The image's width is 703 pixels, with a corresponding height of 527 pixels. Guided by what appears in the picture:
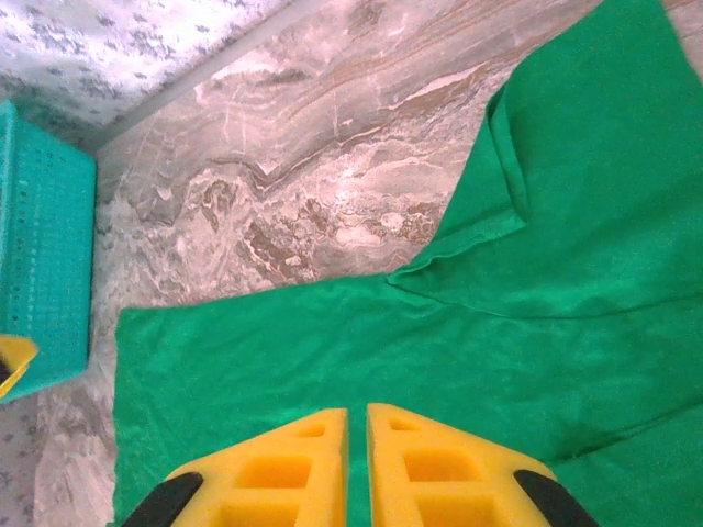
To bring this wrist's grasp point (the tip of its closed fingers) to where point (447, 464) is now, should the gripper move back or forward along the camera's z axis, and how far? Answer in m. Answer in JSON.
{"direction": "back", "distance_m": 0.022}

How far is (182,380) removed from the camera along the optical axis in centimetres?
40.8

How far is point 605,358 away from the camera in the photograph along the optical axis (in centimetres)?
20.6

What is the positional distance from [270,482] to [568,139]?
225mm

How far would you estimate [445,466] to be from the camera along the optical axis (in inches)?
2.83

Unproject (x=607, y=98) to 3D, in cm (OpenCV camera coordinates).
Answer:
(13.0, -8.5, 21.7)

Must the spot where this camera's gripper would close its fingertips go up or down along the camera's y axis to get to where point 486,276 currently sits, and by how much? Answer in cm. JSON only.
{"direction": "up", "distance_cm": 2.9}

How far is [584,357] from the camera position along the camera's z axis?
0.212 m

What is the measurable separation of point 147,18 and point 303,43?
165 millimetres

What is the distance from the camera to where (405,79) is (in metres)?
0.293

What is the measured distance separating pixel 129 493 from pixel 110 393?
0.113 metres

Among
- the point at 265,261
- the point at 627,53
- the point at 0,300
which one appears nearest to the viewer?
the point at 627,53

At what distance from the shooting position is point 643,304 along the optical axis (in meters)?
0.199

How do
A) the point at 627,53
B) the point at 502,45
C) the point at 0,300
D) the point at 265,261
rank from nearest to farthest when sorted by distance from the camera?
the point at 627,53 < the point at 502,45 < the point at 265,261 < the point at 0,300

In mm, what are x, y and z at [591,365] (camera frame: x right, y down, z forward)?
(118, 50, 210)

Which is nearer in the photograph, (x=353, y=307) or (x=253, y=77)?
(x=353, y=307)

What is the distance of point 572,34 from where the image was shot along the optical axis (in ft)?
0.752

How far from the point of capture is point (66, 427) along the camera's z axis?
0.555 metres

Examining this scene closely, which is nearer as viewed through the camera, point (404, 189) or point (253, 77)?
point (404, 189)

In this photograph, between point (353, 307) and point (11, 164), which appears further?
point (11, 164)

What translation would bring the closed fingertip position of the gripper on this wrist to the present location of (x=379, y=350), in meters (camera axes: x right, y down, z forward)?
(0.016, 0.022, 0.189)

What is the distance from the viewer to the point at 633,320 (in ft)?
0.659

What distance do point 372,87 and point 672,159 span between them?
19.2 cm

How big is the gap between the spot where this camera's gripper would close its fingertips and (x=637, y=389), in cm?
16.9

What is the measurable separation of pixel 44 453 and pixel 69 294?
10.11 inches

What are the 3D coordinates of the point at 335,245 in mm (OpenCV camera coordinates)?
(-13, -14, 317)

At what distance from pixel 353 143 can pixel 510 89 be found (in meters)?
0.115
